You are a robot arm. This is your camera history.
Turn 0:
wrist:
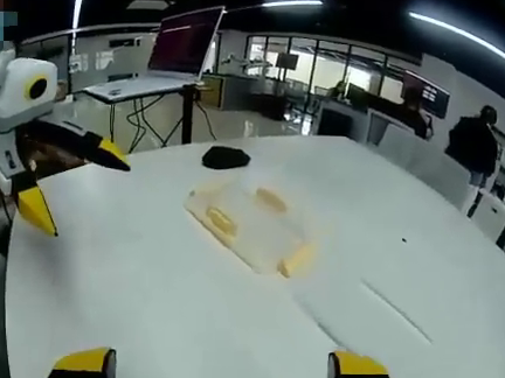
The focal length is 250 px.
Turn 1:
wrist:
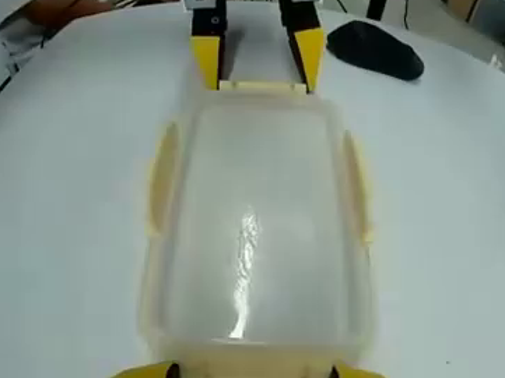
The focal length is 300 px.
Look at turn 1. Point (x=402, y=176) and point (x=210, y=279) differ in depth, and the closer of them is point (x=210, y=279).
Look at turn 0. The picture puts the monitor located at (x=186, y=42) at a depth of 615mm.
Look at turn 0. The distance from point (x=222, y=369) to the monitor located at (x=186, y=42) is 757mm.
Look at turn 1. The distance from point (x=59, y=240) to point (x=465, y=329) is 247mm.
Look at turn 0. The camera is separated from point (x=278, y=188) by 464mm.
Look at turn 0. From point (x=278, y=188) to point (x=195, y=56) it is 426mm.
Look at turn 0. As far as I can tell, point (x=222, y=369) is 162mm from the camera.
